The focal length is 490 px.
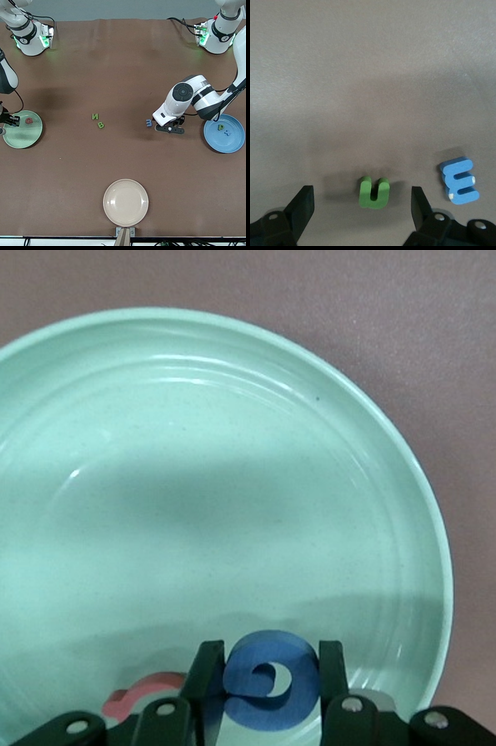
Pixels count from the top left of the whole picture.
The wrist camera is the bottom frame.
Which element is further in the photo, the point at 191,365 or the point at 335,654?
the point at 191,365

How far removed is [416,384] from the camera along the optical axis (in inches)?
6.78

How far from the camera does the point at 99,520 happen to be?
190 mm

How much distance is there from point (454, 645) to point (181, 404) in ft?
0.47

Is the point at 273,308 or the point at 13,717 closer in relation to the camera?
the point at 273,308

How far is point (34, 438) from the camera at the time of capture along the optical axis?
18.5 centimetres

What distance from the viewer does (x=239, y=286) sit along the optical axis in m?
0.17

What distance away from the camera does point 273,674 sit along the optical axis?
155mm

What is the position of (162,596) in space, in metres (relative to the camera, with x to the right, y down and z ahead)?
(-0.033, 0.038, 0.192)

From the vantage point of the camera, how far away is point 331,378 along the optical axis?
0.493 ft

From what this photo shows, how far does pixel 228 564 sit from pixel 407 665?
7.6cm

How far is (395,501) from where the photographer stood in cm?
16.6

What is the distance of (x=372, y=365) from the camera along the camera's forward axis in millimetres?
173

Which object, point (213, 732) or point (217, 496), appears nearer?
point (213, 732)

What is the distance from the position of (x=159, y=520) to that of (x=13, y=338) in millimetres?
85

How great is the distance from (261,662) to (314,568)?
4.6 cm

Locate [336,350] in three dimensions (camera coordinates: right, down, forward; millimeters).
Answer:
(32, -54, 174)
